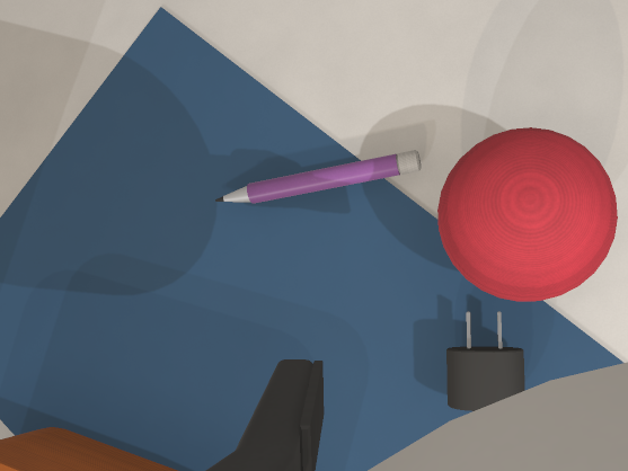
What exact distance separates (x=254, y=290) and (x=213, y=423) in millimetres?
66

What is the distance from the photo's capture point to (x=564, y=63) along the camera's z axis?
25.1 centimetres

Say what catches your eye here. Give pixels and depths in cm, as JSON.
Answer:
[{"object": "plug", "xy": [483, 373], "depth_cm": 21.8}, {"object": "pen", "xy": [327, 178], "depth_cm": 26.6}, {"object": "ball", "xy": [528, 214], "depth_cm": 18.4}]

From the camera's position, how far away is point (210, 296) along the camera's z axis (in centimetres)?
28.7

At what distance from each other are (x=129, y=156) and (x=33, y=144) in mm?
60

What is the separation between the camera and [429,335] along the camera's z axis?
0.830ft

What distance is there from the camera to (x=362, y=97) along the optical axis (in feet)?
0.912

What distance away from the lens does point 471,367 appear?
0.220 m

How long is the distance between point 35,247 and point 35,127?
0.066m

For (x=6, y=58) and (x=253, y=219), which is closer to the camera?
(x=253, y=219)

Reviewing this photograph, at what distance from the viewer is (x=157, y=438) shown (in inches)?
11.26

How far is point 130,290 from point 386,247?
132mm

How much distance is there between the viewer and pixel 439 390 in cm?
24.9

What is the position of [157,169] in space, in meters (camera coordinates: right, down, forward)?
(-0.079, -0.033, 0.305)

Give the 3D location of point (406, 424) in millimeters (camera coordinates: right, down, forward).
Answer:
(41, 84, 251)

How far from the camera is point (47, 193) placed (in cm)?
32.2

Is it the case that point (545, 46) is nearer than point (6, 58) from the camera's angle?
Yes
